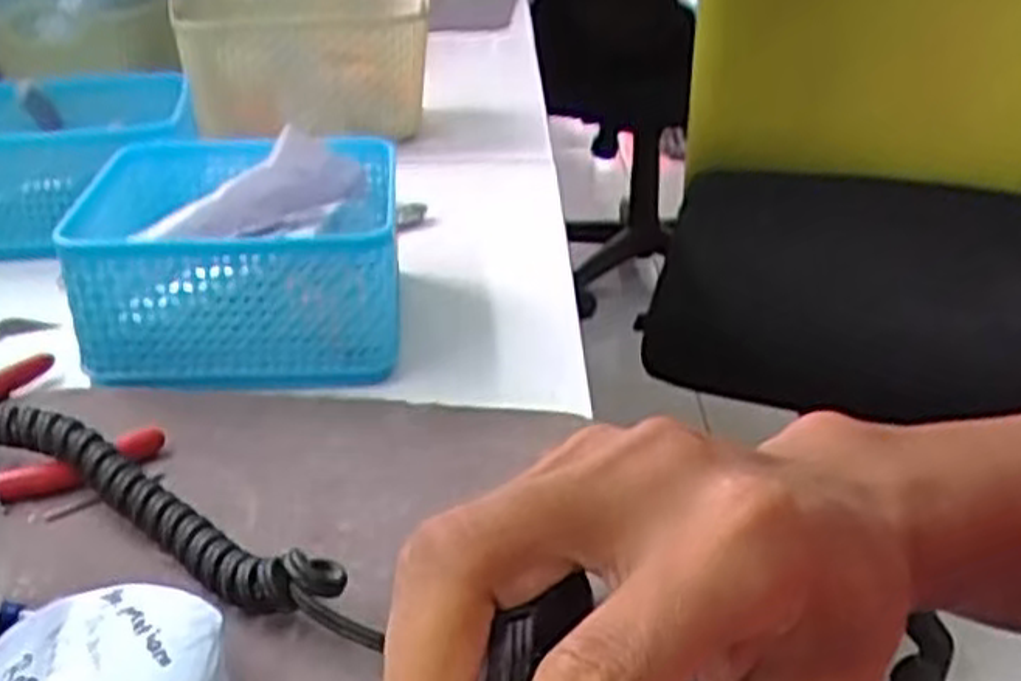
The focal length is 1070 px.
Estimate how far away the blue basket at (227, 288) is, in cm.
46.0
